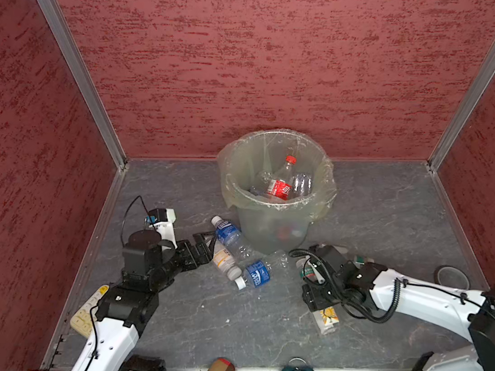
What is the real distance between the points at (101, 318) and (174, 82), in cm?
72.8
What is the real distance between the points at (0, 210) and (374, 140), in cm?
110.9
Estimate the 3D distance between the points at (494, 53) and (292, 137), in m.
0.61
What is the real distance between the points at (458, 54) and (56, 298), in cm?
132.6
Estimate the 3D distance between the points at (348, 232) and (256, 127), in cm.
47.3
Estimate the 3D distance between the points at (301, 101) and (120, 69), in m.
0.56
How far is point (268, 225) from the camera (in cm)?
93.1
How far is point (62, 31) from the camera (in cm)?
87.7
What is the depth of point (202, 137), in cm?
118.6
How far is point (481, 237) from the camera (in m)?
1.02
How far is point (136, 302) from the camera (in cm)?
55.0
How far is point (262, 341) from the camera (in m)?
0.84
